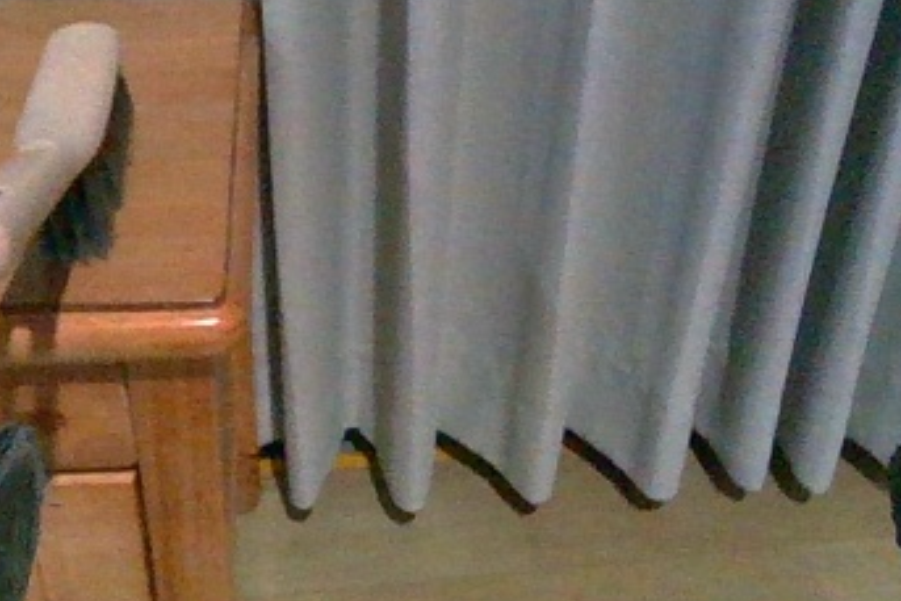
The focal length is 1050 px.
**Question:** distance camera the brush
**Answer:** 40.5 centimetres.

